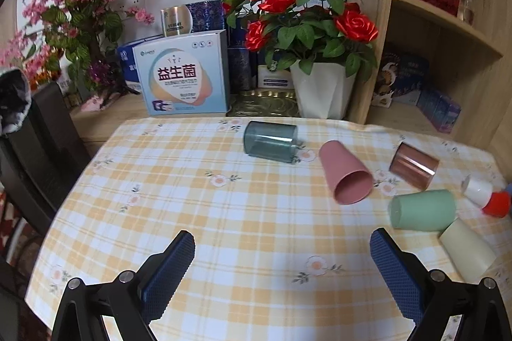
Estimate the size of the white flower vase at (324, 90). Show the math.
True size ≈ 13.0 cm
Edge pixels: (294, 89), (351, 92)
Apparent size = √((351 - 294)² + (92 - 89)²) = 57 px
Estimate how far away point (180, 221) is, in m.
0.295
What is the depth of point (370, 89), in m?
0.424
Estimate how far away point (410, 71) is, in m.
0.614
